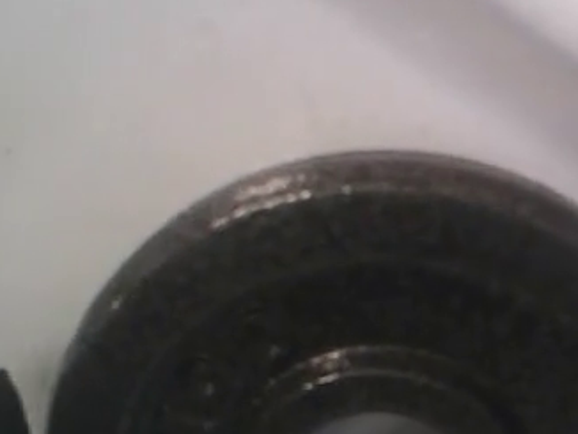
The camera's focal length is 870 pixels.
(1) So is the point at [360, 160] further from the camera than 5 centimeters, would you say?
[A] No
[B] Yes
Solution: B
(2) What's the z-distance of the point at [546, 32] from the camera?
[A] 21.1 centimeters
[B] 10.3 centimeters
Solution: B
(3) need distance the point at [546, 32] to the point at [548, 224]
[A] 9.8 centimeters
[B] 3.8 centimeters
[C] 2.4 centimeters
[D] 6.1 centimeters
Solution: C
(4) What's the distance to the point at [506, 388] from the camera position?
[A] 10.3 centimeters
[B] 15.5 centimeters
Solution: A
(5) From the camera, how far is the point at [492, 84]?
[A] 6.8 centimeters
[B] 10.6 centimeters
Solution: B
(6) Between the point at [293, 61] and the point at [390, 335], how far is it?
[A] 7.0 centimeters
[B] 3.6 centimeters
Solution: B
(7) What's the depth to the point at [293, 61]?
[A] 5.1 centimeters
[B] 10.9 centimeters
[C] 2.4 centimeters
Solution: B
